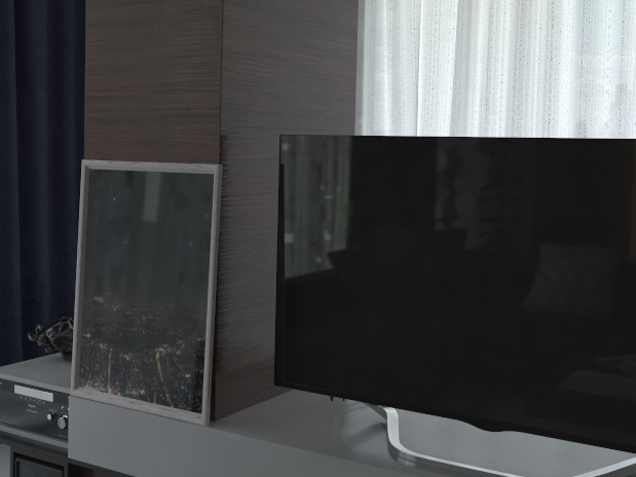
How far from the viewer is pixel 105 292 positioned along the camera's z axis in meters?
2.62

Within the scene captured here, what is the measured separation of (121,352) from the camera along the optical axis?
2593 mm

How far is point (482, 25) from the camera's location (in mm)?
3630

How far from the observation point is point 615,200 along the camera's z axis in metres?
2.08

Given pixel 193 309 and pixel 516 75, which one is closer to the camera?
pixel 193 309

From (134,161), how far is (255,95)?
0.39m

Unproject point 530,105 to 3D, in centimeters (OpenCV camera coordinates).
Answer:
(82, -51, 354)

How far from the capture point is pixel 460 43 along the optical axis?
141 inches

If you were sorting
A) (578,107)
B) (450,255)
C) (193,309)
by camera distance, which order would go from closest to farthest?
(450,255)
(193,309)
(578,107)

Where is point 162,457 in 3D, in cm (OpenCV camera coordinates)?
(-43, 61, 252)

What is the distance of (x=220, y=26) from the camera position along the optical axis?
7.84ft

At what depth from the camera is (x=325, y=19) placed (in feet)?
9.41

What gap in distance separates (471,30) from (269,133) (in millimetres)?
1320

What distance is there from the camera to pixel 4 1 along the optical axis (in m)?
3.75

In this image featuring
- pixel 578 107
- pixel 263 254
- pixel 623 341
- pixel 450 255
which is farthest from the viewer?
pixel 578 107

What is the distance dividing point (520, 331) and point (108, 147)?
126cm

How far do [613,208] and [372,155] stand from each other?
0.61 metres

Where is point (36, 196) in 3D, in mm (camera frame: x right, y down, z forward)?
(-1264, -186, 4000)

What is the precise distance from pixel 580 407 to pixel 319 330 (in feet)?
2.28

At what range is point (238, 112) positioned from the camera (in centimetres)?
248

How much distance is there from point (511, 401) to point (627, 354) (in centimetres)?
30

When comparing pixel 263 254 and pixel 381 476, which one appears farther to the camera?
pixel 263 254
